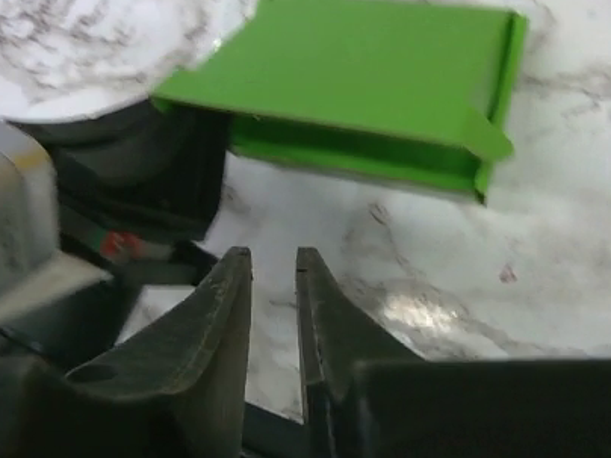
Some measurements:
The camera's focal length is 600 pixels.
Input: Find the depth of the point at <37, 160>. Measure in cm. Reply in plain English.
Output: Around 14.5 cm.
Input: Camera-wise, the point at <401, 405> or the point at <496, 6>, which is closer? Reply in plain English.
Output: That's the point at <401, 405>.
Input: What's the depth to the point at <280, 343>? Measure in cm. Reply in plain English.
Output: It's about 33.3 cm away.
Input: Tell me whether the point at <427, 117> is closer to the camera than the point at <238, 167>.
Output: Yes.
